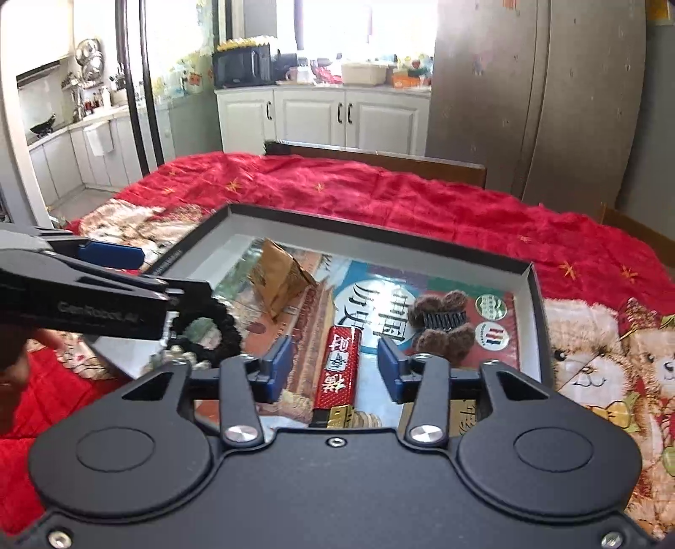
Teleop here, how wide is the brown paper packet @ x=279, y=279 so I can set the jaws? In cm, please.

Somewhere near 4.2 cm.

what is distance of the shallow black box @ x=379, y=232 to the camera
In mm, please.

I'd estimate 287 mm.

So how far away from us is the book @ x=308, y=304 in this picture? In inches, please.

Looks like 10.0 in.

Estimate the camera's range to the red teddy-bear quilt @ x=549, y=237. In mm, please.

That's 343 mm.

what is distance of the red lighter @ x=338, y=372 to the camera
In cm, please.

Approximately 19.2 cm.

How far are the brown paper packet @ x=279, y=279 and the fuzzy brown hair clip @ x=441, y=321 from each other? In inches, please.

About 4.7 in apart.

